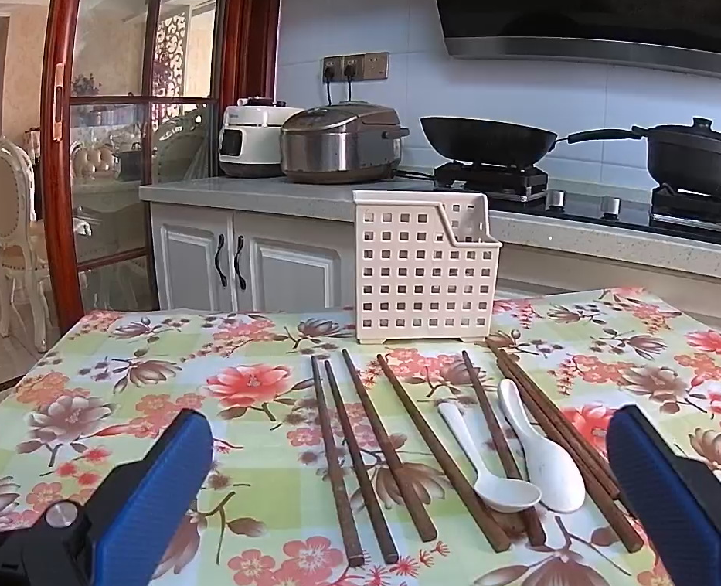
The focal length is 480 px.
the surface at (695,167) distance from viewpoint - 69.4 cm
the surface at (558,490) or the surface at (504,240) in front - the surface at (558,490)
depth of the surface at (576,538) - 22.5 cm
